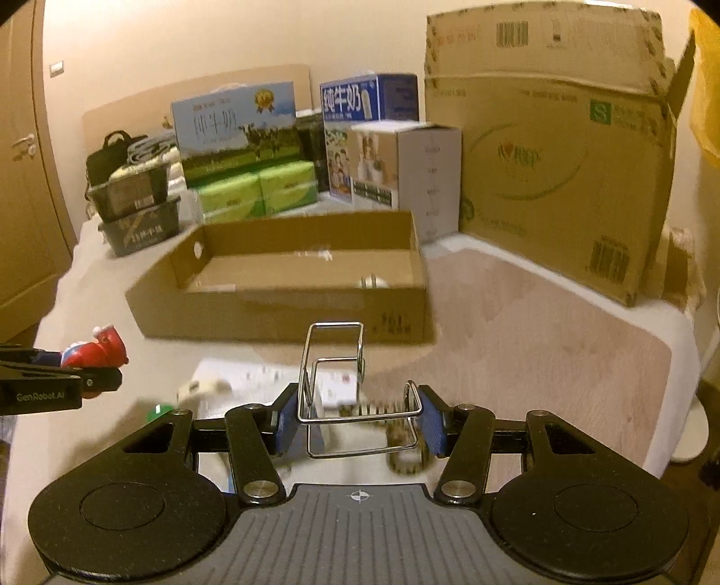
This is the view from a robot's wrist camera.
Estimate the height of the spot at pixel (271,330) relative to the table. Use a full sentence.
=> The spot at pixel (271,330) is 17mm above the table.
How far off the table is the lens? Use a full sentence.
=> The camera is 213mm above the table.
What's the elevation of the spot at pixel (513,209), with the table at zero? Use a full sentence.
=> Relative to the table, the height of the spot at pixel (513,209) is 68mm.
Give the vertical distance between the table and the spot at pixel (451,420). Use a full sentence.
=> Measured up from the table, the spot at pixel (451,420) is at 132mm.
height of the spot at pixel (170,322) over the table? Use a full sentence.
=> Relative to the table, the height of the spot at pixel (170,322) is 26mm.
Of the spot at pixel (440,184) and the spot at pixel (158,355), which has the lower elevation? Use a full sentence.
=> The one that's lower is the spot at pixel (158,355).
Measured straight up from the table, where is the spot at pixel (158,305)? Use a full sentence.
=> Relative to the table, the height of the spot at pixel (158,305) is 49mm.
